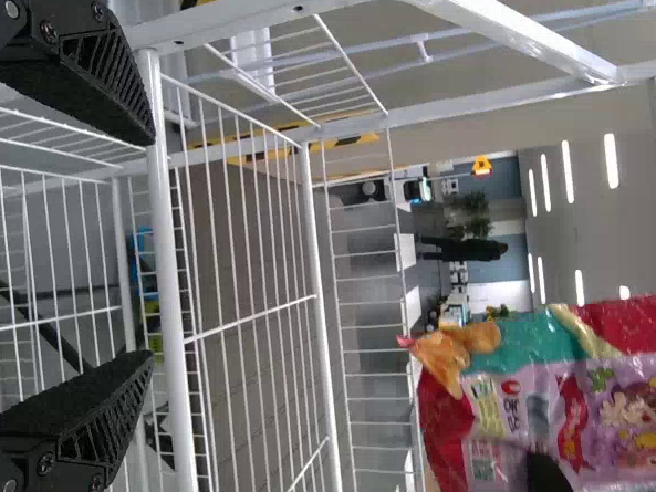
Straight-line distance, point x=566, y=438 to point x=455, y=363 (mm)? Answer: 77 millimetres.
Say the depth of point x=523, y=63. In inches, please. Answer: 52.7 inches.
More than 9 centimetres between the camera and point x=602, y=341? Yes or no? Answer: Yes.
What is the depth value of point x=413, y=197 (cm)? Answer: 439.8 centimetres.
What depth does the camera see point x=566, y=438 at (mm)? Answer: 239 millimetres.
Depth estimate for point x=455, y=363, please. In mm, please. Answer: 235 millimetres.
